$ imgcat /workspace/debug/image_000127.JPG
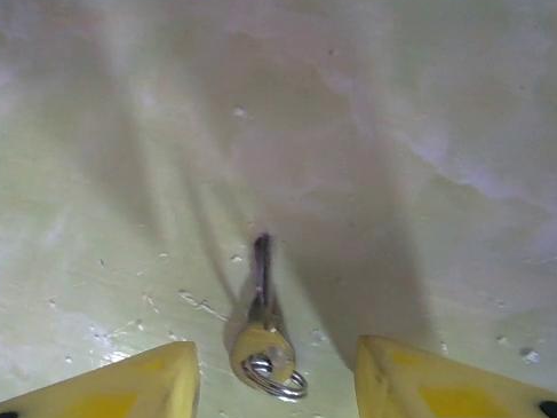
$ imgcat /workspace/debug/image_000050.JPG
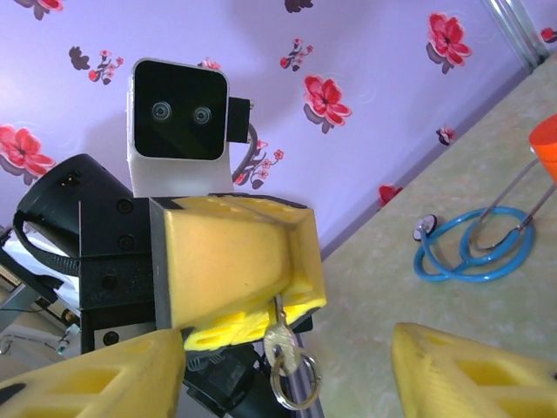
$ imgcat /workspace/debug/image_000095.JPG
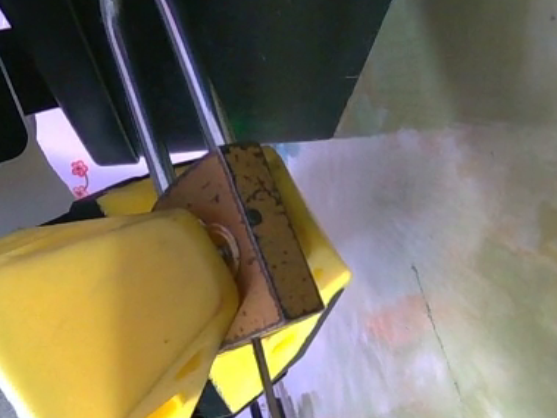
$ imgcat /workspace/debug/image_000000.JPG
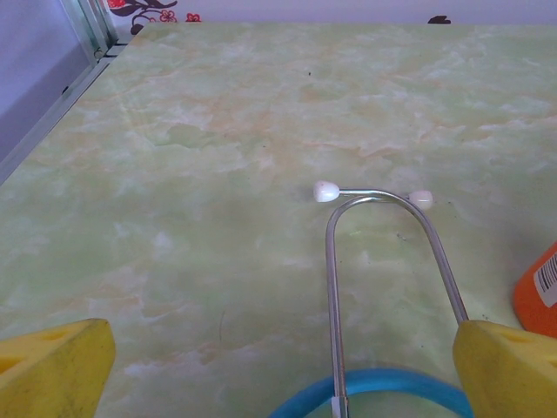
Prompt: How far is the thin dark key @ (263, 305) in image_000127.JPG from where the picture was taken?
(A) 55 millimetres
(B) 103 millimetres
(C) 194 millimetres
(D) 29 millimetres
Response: B

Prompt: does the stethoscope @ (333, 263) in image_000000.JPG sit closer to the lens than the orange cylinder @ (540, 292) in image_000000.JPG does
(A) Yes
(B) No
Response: B

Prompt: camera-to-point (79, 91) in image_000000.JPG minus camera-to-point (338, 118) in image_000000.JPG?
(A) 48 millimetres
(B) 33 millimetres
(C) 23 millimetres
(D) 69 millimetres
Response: D

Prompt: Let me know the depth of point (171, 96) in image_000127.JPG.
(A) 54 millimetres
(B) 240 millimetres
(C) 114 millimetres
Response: C

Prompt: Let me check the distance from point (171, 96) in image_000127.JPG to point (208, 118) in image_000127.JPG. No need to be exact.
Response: 12 millimetres

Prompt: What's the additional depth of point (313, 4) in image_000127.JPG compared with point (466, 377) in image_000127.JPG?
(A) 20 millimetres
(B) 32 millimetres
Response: B

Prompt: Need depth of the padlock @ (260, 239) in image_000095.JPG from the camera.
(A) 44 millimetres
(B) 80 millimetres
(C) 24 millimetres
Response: B

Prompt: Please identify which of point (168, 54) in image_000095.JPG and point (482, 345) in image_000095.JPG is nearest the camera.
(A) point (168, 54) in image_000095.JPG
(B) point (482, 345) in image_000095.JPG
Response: B

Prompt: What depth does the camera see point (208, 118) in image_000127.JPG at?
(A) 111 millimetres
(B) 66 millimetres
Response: A

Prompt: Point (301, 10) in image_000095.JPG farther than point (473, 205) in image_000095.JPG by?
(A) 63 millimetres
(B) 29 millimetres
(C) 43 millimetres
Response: B

